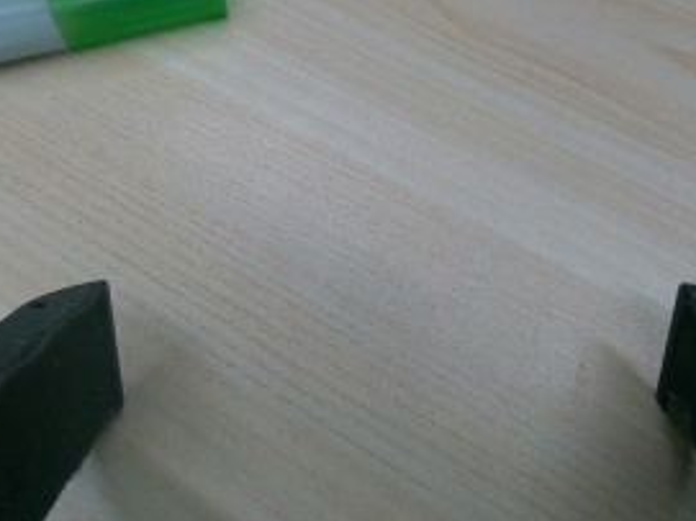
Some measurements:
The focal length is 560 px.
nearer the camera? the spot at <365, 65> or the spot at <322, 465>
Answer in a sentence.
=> Comparing the spot at <365, 65> and the spot at <322, 465>, the smaller distance from the camera belongs to the spot at <322, 465>.
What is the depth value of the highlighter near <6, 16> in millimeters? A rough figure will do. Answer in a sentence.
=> Looking through the camera, the highlighter near <6, 16> is about 123 millimeters away.
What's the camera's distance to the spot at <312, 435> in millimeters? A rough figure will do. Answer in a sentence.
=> The camera is separated from the spot at <312, 435> by 95 millimeters.
